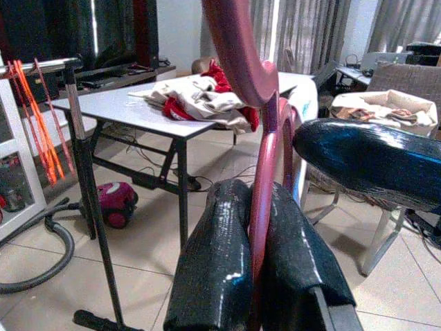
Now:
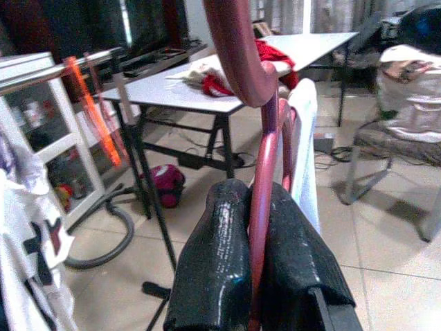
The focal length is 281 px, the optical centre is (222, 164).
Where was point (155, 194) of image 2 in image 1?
[100, 213]
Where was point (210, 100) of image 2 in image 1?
[170, 123]
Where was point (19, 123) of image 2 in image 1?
out of view
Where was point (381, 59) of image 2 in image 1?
[333, 104]
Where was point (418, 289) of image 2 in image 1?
hidden
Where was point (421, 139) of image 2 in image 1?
hidden
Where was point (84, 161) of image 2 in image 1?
[25, 170]
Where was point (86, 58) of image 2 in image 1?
[36, 64]
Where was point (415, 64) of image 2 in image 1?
[360, 112]
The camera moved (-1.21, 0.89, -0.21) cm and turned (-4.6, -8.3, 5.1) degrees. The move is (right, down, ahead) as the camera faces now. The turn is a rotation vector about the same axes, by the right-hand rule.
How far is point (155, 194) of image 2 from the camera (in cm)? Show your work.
In image 1: (100, 213)
Lens distortion: small
Corrected for the turn = (100, 213) rotated by (4.6, 8.3, -5.1) degrees = (150, 196)
Shift in x = 150 - 155 = -5 px, too small to triangulate
Estimated depth: about 77.1 cm
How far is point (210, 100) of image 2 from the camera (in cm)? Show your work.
In image 1: (170, 123)
Lens distortion: small
Corrected for the turn = (170, 123) rotated by (4.6, 8.3, -5.1) degrees = (206, 104)
Shift in x = 206 - 210 = -4 px, too small to triangulate
Estimated depth: about 86.5 cm
